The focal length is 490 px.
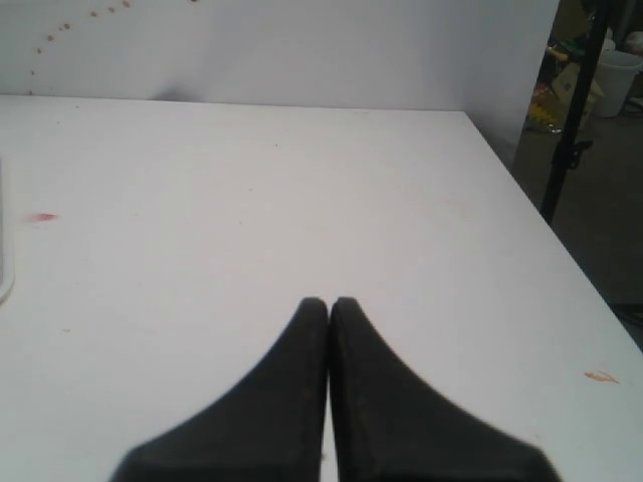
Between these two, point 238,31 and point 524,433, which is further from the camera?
point 238,31

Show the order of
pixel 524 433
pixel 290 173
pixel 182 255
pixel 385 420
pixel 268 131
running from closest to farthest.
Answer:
1. pixel 385 420
2. pixel 524 433
3. pixel 182 255
4. pixel 290 173
5. pixel 268 131

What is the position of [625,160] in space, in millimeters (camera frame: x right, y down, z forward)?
(1391, -278, 2282)

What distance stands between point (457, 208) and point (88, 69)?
0.512m

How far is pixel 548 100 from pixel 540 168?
25.35 inches

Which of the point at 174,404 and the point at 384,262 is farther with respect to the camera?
the point at 384,262

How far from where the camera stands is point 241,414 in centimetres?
6.7

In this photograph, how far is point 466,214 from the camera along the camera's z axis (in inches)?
19.40

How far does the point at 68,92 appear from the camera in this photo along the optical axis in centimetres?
68.3

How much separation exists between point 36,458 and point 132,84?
52.9cm

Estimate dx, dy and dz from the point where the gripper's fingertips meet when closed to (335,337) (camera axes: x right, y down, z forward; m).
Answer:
(0.001, -0.010, -0.022)

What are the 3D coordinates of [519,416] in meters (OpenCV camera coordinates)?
(0.122, 0.120, 0.306)

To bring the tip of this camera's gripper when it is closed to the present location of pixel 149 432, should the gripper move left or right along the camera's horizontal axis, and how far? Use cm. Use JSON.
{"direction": "left", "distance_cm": 9.9}

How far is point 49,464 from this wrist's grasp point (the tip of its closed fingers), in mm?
226

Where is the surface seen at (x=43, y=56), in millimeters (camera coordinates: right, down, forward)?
(-361, -215, 652)

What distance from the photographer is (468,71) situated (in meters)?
0.683

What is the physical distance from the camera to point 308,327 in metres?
0.099

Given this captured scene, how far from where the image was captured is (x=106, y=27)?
634 mm

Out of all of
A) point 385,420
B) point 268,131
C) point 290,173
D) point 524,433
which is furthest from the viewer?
point 268,131

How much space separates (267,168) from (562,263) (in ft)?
1.013

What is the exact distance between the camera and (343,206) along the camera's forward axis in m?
0.493

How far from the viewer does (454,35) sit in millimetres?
653

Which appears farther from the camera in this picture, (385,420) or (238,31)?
(238,31)

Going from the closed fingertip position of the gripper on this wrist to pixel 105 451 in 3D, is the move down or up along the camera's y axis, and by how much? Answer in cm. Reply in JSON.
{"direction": "down", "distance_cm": 9.2}

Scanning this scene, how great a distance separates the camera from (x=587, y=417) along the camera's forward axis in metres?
0.308

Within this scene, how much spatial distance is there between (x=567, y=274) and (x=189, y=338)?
312 mm

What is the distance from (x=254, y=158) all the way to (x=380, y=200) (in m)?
0.159
